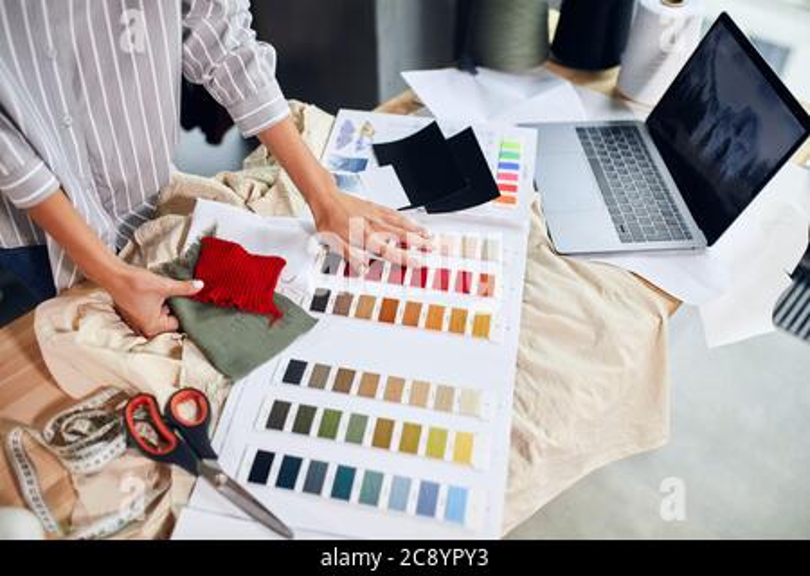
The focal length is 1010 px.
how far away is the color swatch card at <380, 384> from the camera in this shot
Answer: Depth: 109.3 cm.
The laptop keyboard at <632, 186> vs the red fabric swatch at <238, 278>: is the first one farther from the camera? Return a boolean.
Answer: true
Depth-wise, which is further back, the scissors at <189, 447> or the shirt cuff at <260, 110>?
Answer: The shirt cuff.
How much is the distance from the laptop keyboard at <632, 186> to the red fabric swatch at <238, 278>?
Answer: I get 53.4 cm.
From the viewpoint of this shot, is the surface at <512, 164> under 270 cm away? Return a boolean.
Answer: true
